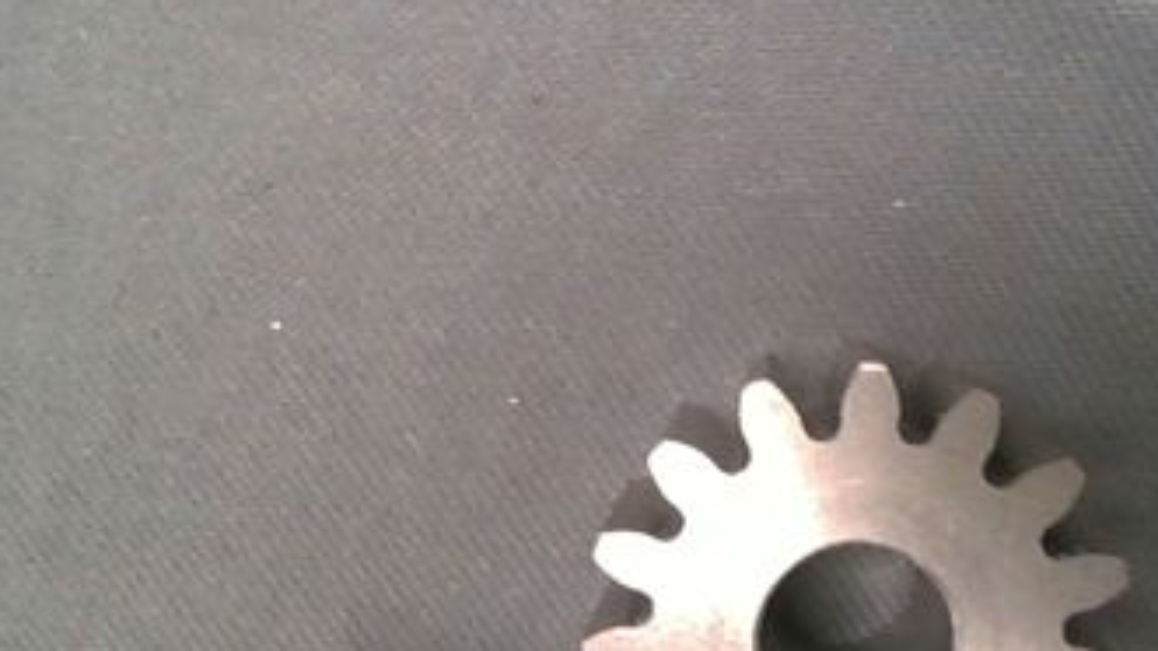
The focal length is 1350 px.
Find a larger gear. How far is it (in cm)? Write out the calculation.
Position in the image: (806, 495)
Edges: (613, 628), (1065, 628)
Apparent size = 1065 - 613 = 452 px
True size ≈ 3.8 cm
Depth = focal length * true size / apparent size = 1350 * 3.8 / 452 = 11.3 cm
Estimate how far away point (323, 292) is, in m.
0.131
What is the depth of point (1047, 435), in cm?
13.0
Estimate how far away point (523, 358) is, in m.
0.131
